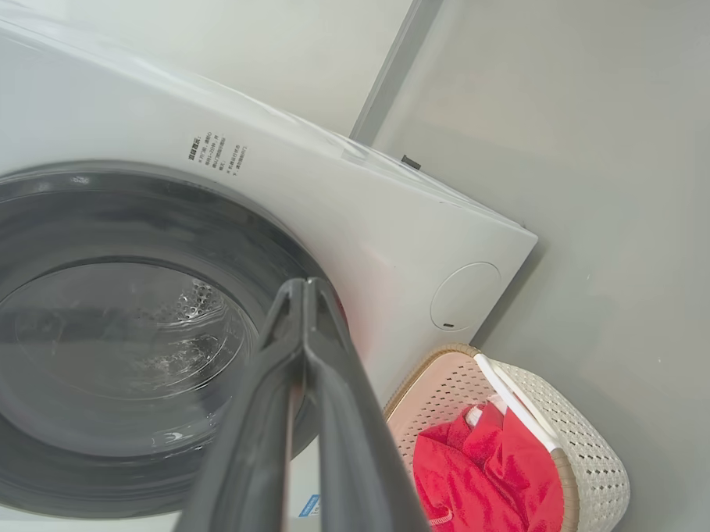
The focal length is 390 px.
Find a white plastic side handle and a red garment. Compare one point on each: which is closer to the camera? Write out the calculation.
White plastic side handle: at (547, 439), depth ≈ 33.0 cm
Red garment: at (484, 466), depth ≈ 46.0 cm
Comparison: 33.0 < 46.0
Answer: white plastic side handle
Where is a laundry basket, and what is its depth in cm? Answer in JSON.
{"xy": [456, 378], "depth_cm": 47.9}
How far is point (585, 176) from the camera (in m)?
0.509
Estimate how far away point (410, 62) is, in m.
0.980
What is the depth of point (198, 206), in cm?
34.8
